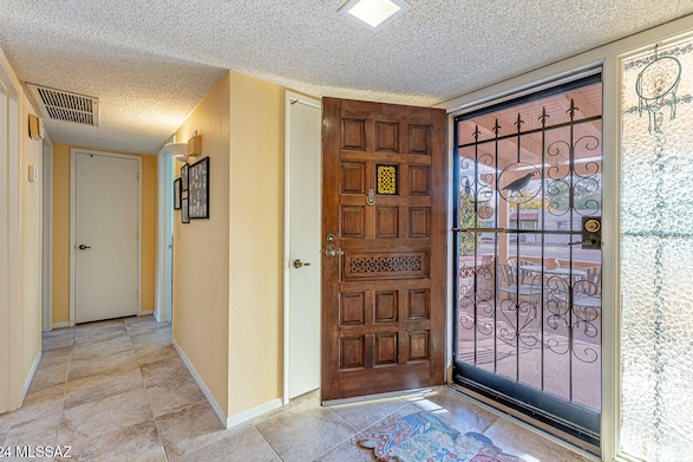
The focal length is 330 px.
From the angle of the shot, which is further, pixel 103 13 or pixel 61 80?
pixel 61 80

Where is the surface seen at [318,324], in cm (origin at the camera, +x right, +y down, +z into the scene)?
(-22, 72, 259)

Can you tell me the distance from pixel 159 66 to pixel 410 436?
2.75 m

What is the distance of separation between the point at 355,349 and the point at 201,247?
4.77 feet

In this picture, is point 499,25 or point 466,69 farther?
point 466,69

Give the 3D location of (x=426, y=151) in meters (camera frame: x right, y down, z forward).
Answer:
(0.62, -0.61, 2.54)

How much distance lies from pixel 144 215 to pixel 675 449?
5495mm

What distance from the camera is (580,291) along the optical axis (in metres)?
2.01

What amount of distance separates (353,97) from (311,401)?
7.56ft

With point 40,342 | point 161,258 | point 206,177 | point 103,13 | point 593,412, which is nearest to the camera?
point 103,13

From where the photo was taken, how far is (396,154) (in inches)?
96.9

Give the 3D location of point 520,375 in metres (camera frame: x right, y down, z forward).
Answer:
(1.20, 0.99, 2.33)

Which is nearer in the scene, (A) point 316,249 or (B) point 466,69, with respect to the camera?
(B) point 466,69

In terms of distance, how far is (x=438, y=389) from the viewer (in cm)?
262

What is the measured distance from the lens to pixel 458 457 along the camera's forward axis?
1847 millimetres

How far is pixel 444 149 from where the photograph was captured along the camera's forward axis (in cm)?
256

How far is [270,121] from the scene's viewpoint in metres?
2.29

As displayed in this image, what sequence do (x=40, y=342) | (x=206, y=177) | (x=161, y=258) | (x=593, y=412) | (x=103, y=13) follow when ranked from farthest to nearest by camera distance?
(x=161, y=258) > (x=40, y=342) > (x=206, y=177) > (x=593, y=412) > (x=103, y=13)

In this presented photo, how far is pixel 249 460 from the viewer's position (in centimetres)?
183

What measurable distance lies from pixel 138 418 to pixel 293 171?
6.38 ft

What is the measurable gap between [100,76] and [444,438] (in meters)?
3.19

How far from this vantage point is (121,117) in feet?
9.95

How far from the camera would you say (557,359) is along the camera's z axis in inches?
84.7
